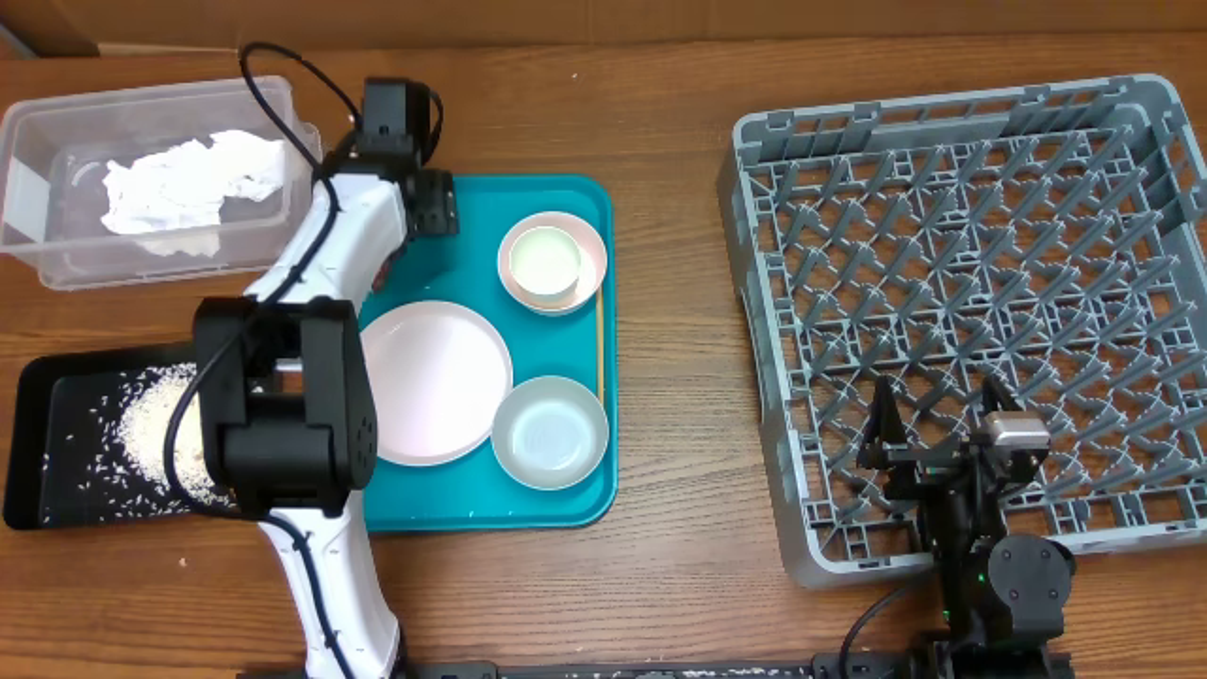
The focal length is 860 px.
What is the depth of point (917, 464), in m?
0.685
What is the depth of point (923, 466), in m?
0.684
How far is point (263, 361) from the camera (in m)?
0.557
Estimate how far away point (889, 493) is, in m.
0.728
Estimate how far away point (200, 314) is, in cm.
51.4
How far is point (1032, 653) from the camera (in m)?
0.647
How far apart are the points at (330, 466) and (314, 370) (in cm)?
6.1
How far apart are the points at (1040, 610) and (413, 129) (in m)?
0.620
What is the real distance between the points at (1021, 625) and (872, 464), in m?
0.172
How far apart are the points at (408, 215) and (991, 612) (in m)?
0.534
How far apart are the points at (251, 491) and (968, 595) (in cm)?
50.6
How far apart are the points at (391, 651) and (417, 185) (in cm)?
37.4
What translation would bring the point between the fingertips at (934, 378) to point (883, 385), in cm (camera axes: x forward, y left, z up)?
-1.5, 4.9, -0.6
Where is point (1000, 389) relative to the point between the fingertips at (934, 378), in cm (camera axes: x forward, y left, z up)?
-1.9, -4.9, -0.9
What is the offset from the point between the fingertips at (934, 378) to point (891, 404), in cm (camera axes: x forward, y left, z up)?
-3.0, 4.8, -2.1
